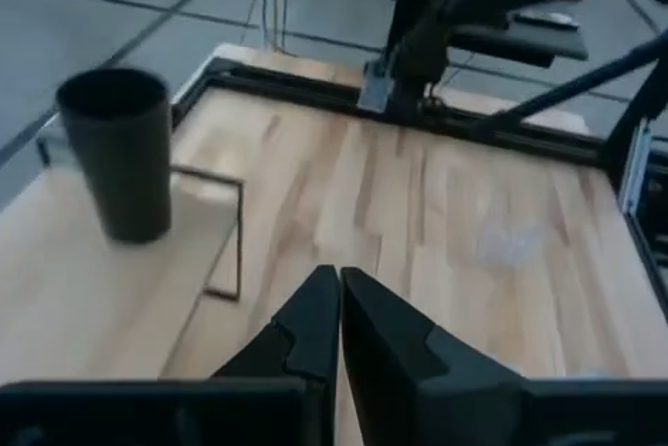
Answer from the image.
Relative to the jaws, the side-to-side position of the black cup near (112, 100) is 14cm to the left.
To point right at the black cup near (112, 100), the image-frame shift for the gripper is up.
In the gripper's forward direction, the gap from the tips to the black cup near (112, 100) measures 22cm.
